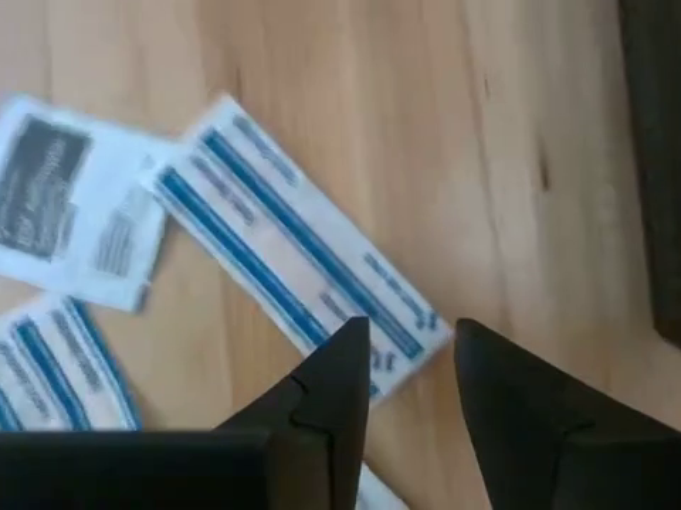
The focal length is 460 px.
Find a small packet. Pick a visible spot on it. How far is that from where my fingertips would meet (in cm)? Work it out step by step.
Where the fingertips would meet: pixel (414, 334), depth ≈ 10.9 cm
Small packet: pixel (54, 225), depth ≈ 12.9 cm
Ahead = object depth − fingertip depth = 12.9 − 10.9 = 2.0 cm
Right of the fingertips ≈ -9.9 cm
Down from the fingertips ≈ -2.7 cm
Distance = √(ahead² + right² + down²) = √(2.0² + (-9.9)² + (-2.7)²) = 10.5 cm
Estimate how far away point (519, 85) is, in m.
0.132
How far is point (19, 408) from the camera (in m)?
0.127
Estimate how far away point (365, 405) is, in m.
0.090
